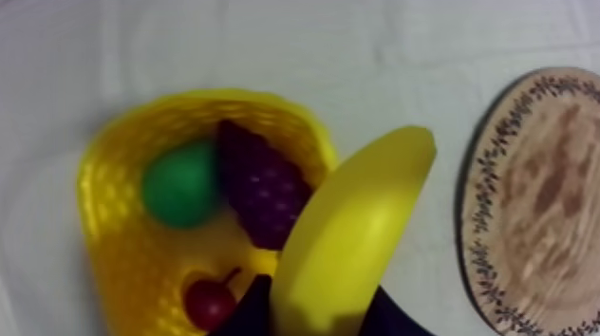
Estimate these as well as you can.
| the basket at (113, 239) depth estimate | 256 mm. |
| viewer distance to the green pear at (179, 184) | 286 mm. |
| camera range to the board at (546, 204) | 325 mm. |
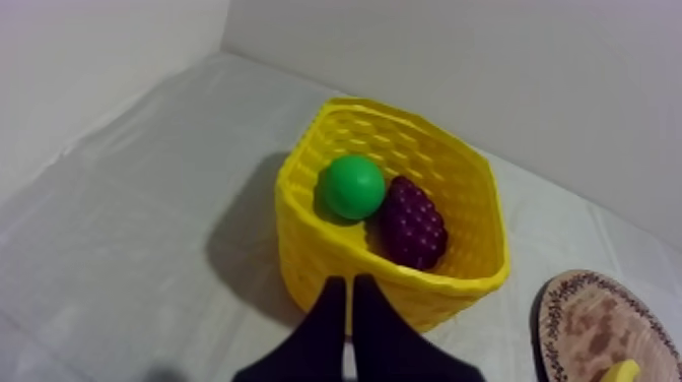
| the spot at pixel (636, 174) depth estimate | 583 mm. |
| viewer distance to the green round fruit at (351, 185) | 377 mm. |
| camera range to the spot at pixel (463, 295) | 237 mm. |
